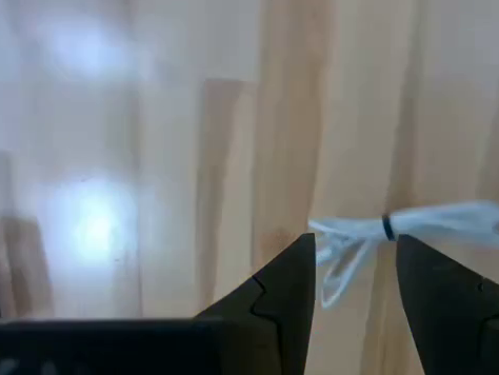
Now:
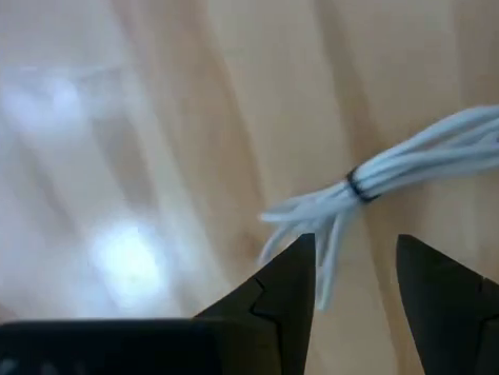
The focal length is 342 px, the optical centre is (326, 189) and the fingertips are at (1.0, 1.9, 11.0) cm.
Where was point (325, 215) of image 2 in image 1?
[357, 238]
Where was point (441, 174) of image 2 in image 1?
[450, 238]
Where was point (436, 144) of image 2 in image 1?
[450, 215]
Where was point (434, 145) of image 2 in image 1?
[448, 215]
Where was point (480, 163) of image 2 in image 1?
[476, 240]
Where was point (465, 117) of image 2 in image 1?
[474, 207]
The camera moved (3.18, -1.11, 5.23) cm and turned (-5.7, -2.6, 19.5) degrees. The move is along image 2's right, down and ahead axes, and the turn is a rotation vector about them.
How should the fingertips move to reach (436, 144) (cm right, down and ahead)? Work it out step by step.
Same point in image 1: (450, 215)
Lens distortion: small
Corrected for the turn = (450, 215) rotated by (5.7, 2.6, -19.5) degrees = (464, 135)
Shift in x = 464 − 436 = 28 px
Pixels from centre = 464 − 326 = 138 px
Depth = (focal length × move right − pixels from centre × move ahead) ÷ shift = (342 × 3.18 − 138 × 5.23) ÷ 28 = (1087.56 − 721.74) ÷ 28 = 365.82 ÷ 28 = 13.1 cm
Right of the camera = (x − centre x) × depth ÷ focal length = (436 − 326) × 13.1 ÷ 342 = 4.2 cm
Down from the camera = (y − centre y) × depth ÷ focal length = (144 − 189) × 13.1 ÷ 342 = -1.7 cm
Offset = (right, down, depth) − fingertips = (4.2, -1.7, 13.1) − (1.0, 1.9, 11.0) = (3.2, -3.6, 2.1) cm
Between the fingers? no
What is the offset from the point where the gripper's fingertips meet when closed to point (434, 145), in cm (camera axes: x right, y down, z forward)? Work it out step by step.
Same point in image 1: (448, 215)
Lens distortion: small
Corrected for the turn = (448, 215) rotated by (5.7, 2.6, -19.5) degrees = (462, 136)
Shift in x = 462 − 434 = 28 px
Pixels from centre = 462 − 326 = 136 px
Depth = (focal length × move right − pixels from centre × move ahead) ÷ shift = (342 × 3.18 − 136 × 5.23) ÷ 28 = (1087.56 − 711.28) ÷ 28 = 376.28 ÷ 28 = 13.4 cm
Right of the camera = (x − centre x) × depth ÷ focal length = (434 − 326) × 13.4 ÷ 342 = 4.2 cm
Down from the camera = (y − centre y) × depth ÷ focal length = (145 − 189) × 13.4 ÷ 342 = -1.7 cm
Offset = (right, down, depth) − fingertips = (4.2, -1.7, 13.4) − (1.0, 1.9, 11.0) = (3.2, -3.6, 2.4) cm
Between the fingers? no
